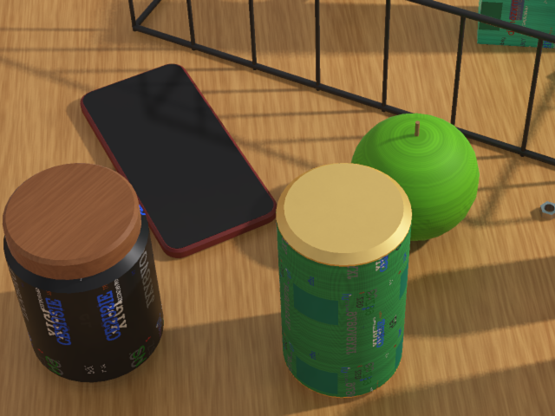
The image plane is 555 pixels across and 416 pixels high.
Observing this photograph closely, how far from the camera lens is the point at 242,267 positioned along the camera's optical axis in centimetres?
75.6

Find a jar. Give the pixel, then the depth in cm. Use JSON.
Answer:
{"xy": [83, 271], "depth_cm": 63.3}

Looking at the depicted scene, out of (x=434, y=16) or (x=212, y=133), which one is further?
(x=434, y=16)

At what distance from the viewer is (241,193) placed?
78.4 cm

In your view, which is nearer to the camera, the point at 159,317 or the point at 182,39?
the point at 159,317

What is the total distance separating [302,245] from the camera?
61.0 centimetres

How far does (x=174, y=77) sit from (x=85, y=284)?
250mm

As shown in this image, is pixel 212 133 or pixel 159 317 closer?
pixel 159 317

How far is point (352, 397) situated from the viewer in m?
0.690

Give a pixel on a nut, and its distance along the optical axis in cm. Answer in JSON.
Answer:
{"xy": [548, 214], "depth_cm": 76.9}

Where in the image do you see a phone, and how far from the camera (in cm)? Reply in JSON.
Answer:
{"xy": [178, 160], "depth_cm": 80.4}

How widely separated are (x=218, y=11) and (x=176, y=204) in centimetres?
19.0

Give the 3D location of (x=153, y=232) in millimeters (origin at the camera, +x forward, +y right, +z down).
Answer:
(770, -74, 15)

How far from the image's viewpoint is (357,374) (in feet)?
2.212

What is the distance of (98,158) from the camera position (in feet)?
2.687

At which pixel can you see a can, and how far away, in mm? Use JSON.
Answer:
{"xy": [342, 277], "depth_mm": 611}

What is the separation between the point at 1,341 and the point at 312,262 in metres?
0.215

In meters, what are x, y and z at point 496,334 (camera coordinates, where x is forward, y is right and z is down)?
(0.719, 0.122, 0.070)

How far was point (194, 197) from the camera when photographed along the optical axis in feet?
2.569

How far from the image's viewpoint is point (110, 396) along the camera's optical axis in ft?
2.296

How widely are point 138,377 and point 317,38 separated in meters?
0.252
